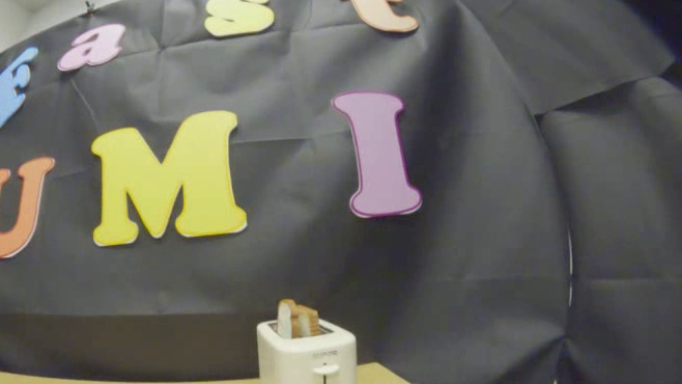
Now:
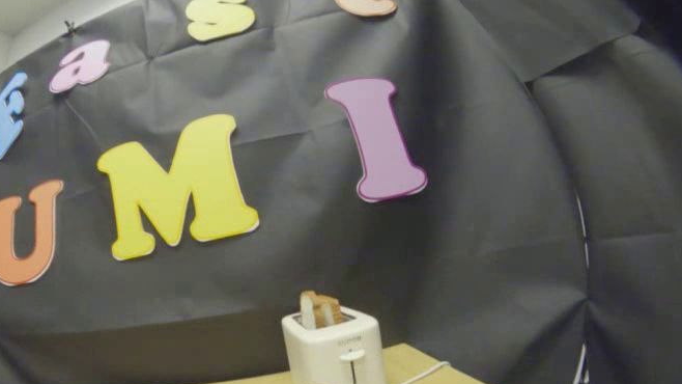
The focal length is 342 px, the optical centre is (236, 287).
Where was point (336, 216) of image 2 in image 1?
[325, 227]
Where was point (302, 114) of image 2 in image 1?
[305, 121]
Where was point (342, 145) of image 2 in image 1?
[341, 156]
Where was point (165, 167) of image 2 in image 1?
[159, 157]
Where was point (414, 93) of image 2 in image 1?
[421, 113]
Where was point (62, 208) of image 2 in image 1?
[50, 186]
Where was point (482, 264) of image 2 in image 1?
[465, 290]
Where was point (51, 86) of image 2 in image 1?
[59, 64]
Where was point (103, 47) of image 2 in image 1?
[117, 31]
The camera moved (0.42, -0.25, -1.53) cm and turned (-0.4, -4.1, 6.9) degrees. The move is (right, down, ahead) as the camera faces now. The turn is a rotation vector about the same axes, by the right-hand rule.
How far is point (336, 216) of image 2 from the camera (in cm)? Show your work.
Same point in image 1: (325, 227)
Lens distortion: too large to triangulate
Depth by eye: about 63.8 cm
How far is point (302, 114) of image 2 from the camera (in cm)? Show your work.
Same point in image 1: (305, 121)
Lens distortion: too large to triangulate
Depth by eye: about 63.3 cm
